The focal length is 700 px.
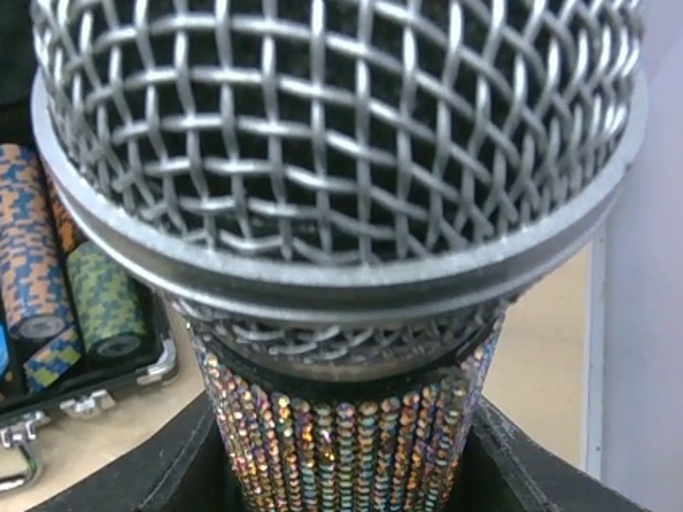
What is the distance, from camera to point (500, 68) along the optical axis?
0.054 m

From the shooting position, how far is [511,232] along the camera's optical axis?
60mm

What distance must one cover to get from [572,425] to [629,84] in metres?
0.432

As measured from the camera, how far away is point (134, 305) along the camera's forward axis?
44.3 centimetres

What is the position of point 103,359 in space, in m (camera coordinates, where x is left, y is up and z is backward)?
(0.148, -0.065, -0.434)

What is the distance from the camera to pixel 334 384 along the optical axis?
0.074m

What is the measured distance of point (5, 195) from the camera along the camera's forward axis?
47.2cm

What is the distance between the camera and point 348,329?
61 millimetres

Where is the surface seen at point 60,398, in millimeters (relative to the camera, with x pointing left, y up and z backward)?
(170, -86, -417)

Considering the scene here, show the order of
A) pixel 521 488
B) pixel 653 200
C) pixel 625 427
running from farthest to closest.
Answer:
pixel 653 200, pixel 625 427, pixel 521 488

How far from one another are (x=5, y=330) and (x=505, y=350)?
335mm

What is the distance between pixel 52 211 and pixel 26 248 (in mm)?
36

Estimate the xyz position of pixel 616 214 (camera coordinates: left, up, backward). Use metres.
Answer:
(-0.218, 0.032, -0.556)

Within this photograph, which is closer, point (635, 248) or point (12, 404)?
point (12, 404)

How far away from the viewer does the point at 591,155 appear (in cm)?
6.1

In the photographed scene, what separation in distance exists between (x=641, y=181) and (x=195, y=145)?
0.524 m

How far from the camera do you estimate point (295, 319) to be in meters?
0.060

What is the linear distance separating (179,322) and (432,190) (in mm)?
442

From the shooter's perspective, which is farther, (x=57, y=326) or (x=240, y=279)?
(x=57, y=326)

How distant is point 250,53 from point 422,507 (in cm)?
5.9

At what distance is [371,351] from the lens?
0.067m

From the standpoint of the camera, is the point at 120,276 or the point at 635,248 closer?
the point at 120,276

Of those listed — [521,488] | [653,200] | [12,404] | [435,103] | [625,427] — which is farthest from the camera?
[653,200]
